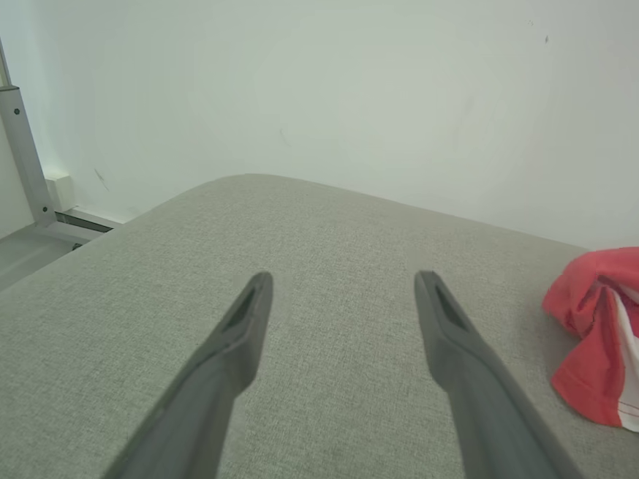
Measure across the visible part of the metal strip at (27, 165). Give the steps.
Real size ≈ 29.8 cm
Opposite edges: (5, 86), (45, 226)
Apparent size = √((45 − 5)² + (226 − 86)²) = 146 px
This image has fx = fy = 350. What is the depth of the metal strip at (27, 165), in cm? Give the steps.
Distance from the camera = focal length × real size / apparent size = 350 × 29.8 / 146 = 71.4 cm
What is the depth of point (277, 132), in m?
0.663
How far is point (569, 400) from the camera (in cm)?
22.5
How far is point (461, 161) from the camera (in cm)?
60.7
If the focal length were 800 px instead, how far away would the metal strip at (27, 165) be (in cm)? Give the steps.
Distance from the camera = focal length × real size / apparent size = 800 × 29.8 / 146 = 163.3 cm
